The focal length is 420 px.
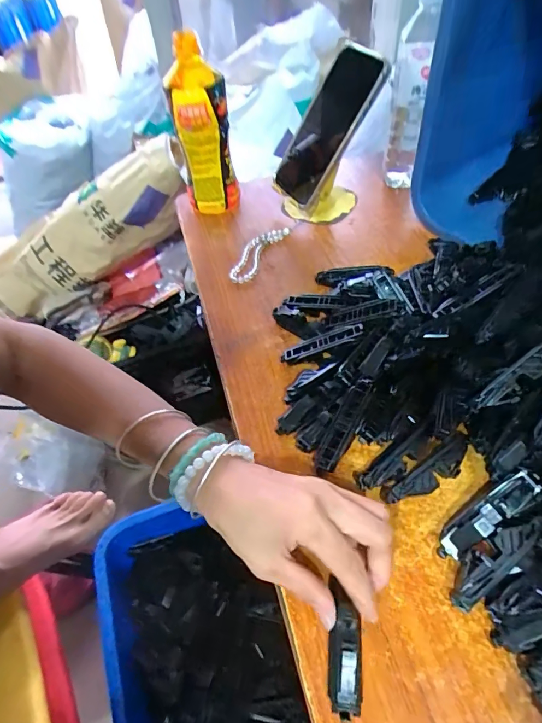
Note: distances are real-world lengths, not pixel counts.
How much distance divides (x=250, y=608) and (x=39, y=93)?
1.572m

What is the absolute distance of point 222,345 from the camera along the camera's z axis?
415mm

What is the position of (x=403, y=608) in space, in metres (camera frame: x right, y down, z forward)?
(0.084, 0.157, 0.267)

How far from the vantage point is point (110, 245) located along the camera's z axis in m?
0.819

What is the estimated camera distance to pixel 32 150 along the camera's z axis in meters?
1.261

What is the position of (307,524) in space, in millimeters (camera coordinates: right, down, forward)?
(20, 91, 234)

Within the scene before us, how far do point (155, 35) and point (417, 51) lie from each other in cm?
78.1

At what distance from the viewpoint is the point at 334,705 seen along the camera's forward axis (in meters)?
0.231

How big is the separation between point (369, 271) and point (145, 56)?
3.743ft

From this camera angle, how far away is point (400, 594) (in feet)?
0.892

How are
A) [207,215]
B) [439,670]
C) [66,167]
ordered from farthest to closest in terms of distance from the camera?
[66,167] → [207,215] → [439,670]

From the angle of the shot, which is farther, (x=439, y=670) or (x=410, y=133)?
(x=410, y=133)

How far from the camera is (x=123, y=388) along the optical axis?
1.063 ft

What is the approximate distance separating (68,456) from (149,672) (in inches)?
20.10

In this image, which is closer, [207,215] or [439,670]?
[439,670]

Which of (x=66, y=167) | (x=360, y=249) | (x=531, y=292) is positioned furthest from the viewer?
(x=66, y=167)

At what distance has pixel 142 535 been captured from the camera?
627 millimetres

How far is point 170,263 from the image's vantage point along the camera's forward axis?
3.220 feet

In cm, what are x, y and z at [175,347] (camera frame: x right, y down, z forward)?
(-18.3, -2.8, 79.9)

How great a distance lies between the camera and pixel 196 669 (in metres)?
0.550

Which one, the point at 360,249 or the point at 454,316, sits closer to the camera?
the point at 454,316

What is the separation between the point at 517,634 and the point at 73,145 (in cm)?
144.3

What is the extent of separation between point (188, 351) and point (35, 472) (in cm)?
44.6
